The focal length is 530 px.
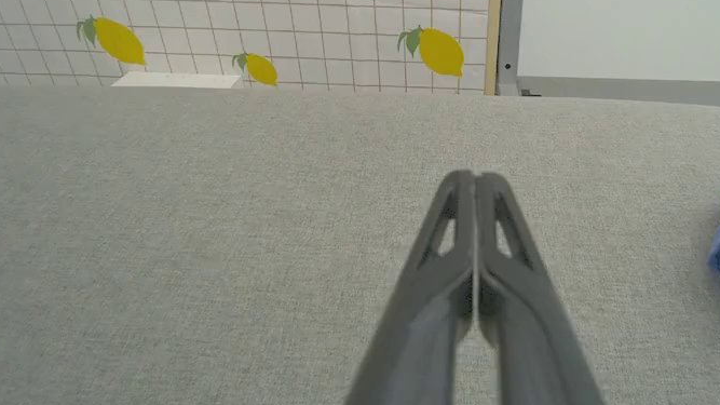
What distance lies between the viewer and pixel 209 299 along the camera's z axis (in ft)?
0.892

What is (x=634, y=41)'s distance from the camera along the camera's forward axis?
989mm

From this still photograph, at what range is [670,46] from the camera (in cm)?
97.9

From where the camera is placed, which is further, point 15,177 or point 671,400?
point 15,177

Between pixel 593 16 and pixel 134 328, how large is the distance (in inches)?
39.46

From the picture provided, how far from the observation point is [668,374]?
21.7 cm

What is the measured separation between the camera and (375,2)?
34.91 inches

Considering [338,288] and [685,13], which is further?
[685,13]

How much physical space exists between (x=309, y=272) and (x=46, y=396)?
11.4 cm

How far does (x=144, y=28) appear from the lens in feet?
3.303

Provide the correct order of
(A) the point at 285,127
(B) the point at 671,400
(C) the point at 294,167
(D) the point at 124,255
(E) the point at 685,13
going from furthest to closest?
(E) the point at 685,13 → (A) the point at 285,127 → (C) the point at 294,167 → (D) the point at 124,255 → (B) the point at 671,400

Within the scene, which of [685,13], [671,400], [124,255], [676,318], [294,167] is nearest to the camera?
[671,400]

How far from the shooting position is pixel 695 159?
0.346 metres

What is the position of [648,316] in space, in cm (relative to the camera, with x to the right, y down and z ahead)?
(13.6, 5.6, 24.0)

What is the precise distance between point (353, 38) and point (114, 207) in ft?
2.229

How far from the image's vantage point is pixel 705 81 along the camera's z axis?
1.002m

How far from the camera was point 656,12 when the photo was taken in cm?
94.3

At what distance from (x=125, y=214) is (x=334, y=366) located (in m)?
0.164

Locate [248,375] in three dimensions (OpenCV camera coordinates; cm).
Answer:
(-4.4, 7.1, 24.0)

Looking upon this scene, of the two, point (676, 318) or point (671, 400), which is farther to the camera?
point (676, 318)

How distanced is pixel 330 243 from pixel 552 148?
17.6 cm

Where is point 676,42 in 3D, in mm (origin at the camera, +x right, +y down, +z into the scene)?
(646, -323, 971)

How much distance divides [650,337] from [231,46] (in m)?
0.913
